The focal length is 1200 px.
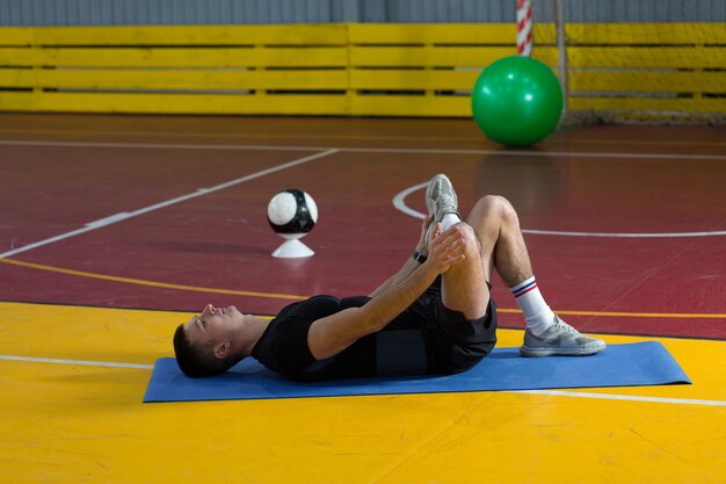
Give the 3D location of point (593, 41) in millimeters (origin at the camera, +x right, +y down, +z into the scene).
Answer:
(3067, -2673, 15922)

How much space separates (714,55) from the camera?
1534cm

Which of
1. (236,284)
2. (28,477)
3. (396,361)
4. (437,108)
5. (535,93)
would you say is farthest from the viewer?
(437,108)

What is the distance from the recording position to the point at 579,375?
545cm

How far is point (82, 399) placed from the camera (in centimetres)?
541

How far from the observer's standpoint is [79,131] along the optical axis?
16516 mm

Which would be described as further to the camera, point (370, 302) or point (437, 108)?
point (437, 108)

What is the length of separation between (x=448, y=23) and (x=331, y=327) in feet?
40.3

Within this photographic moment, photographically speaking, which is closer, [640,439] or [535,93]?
[640,439]

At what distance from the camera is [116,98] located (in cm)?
1900

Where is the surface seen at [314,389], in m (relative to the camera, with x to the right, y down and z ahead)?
(-0.22, 0.67, 5.40)

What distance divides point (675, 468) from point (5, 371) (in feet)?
10.8

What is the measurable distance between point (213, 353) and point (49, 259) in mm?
3475

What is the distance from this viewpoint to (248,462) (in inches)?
179

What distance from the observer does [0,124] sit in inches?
695

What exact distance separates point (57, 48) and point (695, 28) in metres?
10.0

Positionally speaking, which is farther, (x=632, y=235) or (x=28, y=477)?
(x=632, y=235)

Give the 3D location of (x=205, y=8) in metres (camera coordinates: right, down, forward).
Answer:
(-2.44, -3.62, 18.56)

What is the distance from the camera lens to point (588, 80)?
1593 cm

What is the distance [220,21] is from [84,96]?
2.61 metres

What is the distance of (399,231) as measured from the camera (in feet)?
30.2

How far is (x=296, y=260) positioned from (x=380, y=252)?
0.61 m

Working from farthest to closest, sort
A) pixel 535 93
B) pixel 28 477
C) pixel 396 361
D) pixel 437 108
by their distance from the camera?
pixel 437 108
pixel 535 93
pixel 396 361
pixel 28 477
